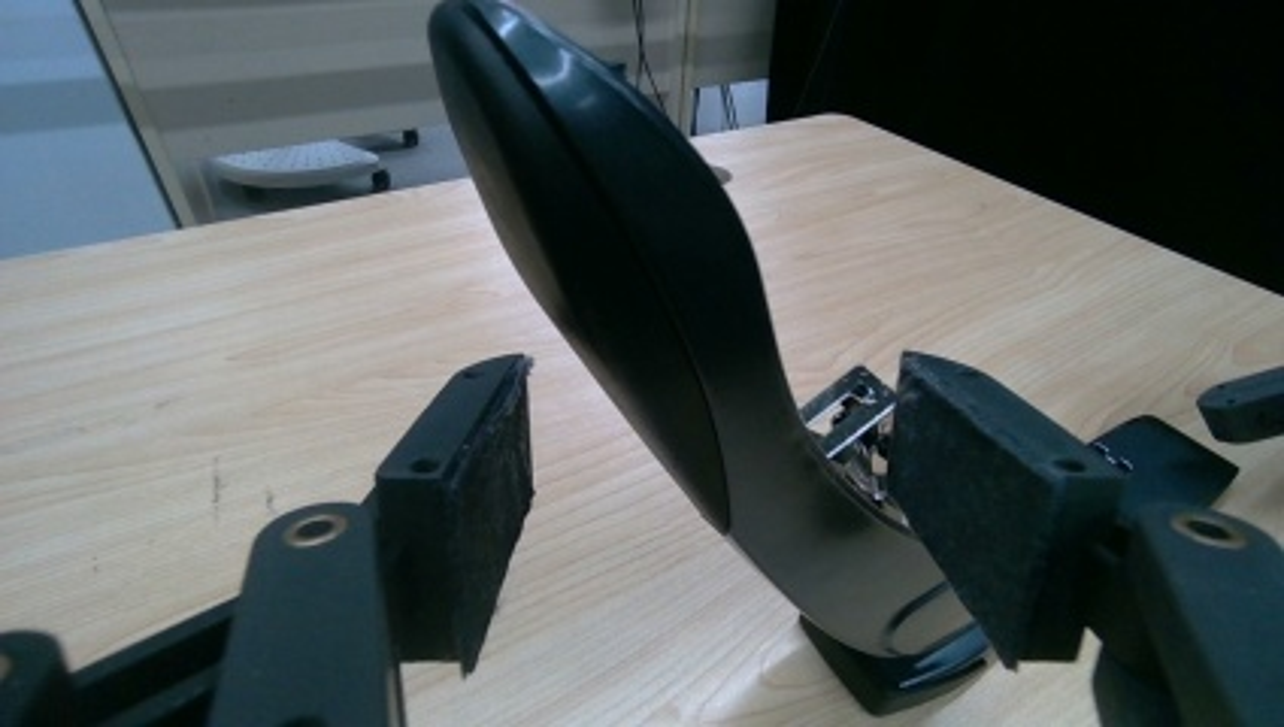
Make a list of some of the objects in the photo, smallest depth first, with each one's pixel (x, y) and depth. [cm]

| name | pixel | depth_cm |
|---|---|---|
| black stapler | [513, 65] | 7.5 |
| white footrest | [328, 162] | 175.5 |

